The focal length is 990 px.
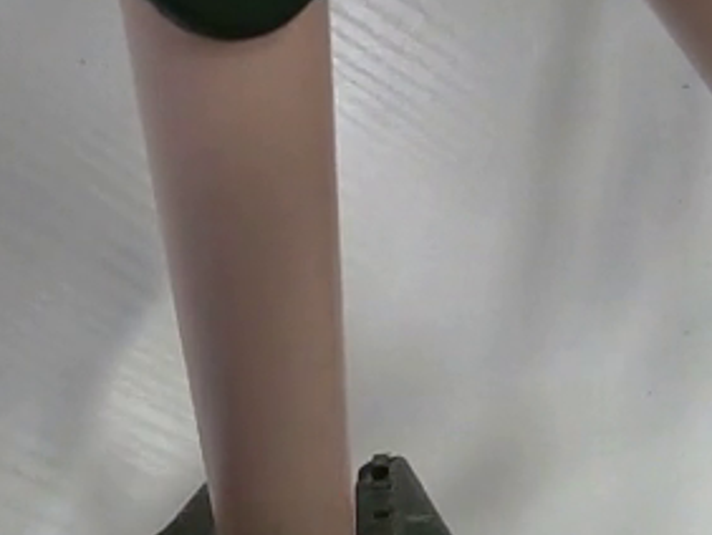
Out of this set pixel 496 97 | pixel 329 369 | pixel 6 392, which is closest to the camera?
pixel 329 369

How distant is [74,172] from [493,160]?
0.10 metres

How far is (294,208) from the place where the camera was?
82mm

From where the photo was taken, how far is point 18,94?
191 millimetres

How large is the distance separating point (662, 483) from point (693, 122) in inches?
3.95

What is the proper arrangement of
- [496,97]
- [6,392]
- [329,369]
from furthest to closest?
[496,97] > [6,392] > [329,369]

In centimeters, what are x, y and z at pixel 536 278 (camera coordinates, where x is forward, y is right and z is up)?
(24.7, 4.5, -0.3)

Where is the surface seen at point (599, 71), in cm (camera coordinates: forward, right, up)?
(24.5, 5.9, 4.7)

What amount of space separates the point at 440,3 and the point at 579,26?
38 millimetres

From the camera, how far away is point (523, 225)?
0.795ft

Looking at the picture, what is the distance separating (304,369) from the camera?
0.09 m

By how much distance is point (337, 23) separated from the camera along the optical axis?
0.21m

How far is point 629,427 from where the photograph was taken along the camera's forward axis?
268 mm

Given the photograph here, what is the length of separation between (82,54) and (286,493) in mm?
127

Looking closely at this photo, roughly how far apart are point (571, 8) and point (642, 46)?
2.3 cm

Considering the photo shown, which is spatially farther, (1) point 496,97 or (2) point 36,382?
(1) point 496,97

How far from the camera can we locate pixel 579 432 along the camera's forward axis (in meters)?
0.26

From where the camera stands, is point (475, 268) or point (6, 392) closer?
point (6, 392)

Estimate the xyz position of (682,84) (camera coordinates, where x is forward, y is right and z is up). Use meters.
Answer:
(0.256, 0.084, 0.047)

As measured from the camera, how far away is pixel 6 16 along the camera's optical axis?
0.19 metres

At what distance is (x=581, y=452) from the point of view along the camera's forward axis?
26.2cm

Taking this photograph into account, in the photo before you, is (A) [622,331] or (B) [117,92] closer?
(B) [117,92]
